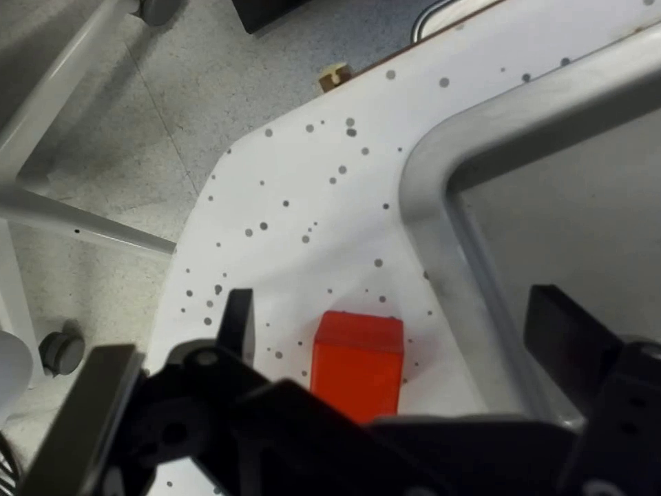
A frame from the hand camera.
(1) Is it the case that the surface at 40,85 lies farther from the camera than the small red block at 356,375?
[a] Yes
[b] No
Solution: [a]
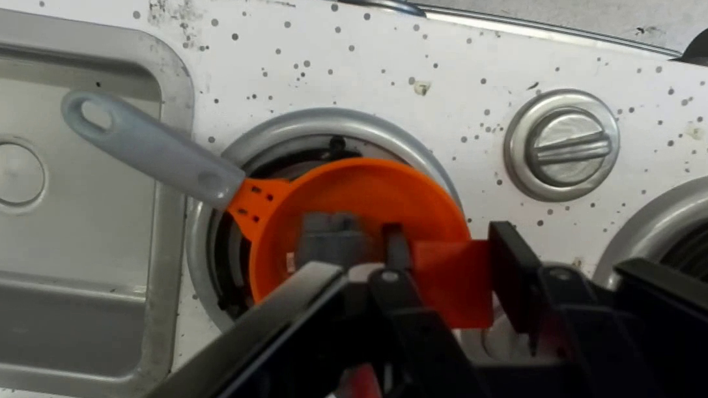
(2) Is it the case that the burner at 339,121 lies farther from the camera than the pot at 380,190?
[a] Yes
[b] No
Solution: [a]
